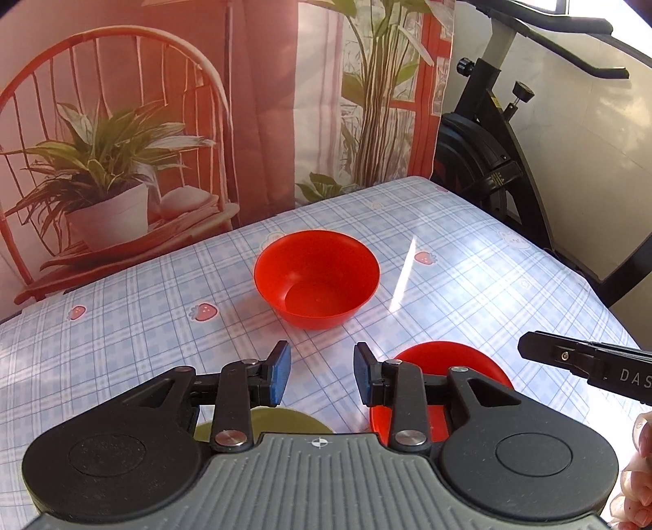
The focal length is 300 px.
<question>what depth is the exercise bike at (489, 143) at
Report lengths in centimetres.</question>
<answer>It's 63.5 centimetres away.</answer>
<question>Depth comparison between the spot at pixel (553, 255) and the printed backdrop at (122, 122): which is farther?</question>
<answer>Looks like the spot at pixel (553, 255).</answer>
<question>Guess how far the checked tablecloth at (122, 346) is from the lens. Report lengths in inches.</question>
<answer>Maybe 10.6 inches.</answer>
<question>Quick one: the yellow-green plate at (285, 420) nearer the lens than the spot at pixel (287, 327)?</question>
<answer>yes</answer>
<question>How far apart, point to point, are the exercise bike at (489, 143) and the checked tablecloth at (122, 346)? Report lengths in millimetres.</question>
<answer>The distance is about 845 millimetres.</answer>
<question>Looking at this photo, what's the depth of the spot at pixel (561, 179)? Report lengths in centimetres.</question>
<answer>70.9 centimetres or so.</answer>
